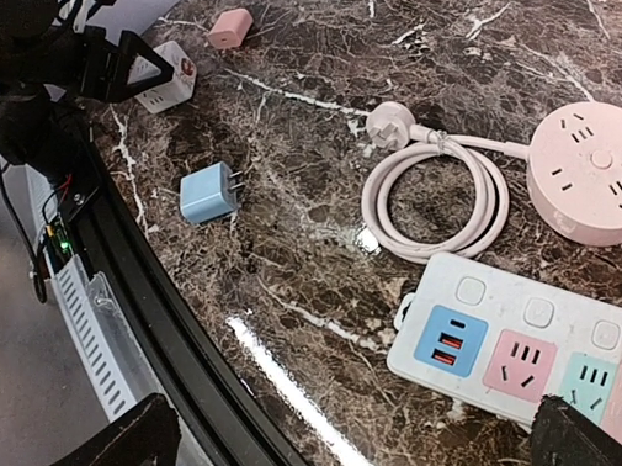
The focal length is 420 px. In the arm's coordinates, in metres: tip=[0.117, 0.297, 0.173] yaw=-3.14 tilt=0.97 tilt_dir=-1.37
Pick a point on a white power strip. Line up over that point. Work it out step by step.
White power strip: at (484, 331)
Where the gripper would land: (430, 422)
Offset right in the image ~ 0.036 m
Offset up in the image ~ 0.048 m
Image right, in the arm's axes = (cos(yaw), sin(yaw)) = (cos(-3.14), sin(-3.14)) = (-1.000, -0.002)
Image up, in the arm's axes = (-sin(yaw), cos(yaw)) = (0.002, -1.000)
Move = offset right * image right + offset up * image up = 0.036 * (-1.000, -0.002) + 0.048 * (0.002, -1.000) = (-0.036, -0.048) m
New position = tip + move = (0.117, 0.297) + (-0.036, -0.048) = (0.081, 0.249) m
Length of the move = sqrt((-0.036)**2 + (-0.048)**2) = 0.060 m
Already lined up (within 0.02 m)? 0.060 >= 0.02, so no
